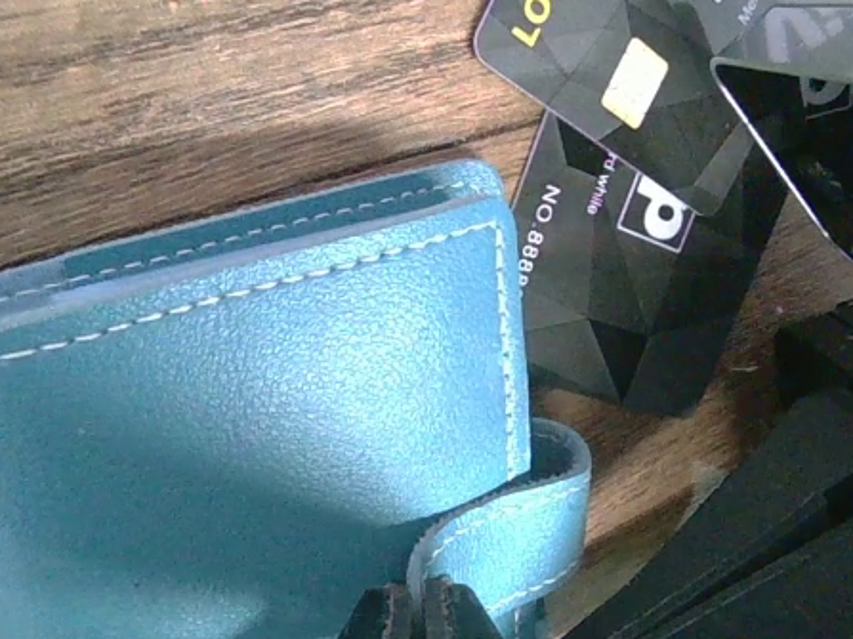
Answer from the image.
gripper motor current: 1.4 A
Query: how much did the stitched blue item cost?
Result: Can't tell its price from the photo.
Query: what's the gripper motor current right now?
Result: 1.4 A
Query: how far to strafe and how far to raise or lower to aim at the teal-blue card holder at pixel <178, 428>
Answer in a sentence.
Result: Translate 2.5 centimetres to the left and 3.2 centimetres up.
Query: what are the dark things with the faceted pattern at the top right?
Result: Black plastic cards
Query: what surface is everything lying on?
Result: The items are lying on a brown wood-grain surface.
